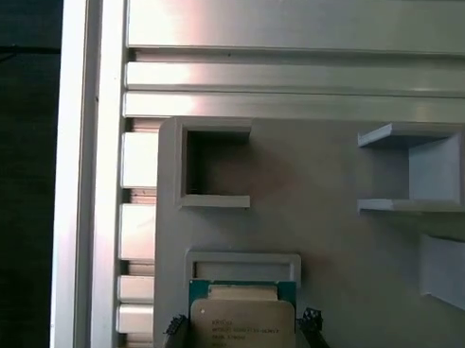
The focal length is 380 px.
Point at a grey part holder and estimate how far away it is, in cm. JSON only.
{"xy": [431, 147], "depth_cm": 17.9}
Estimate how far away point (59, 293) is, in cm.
20.8
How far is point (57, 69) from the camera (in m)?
1.062
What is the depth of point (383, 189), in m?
0.201
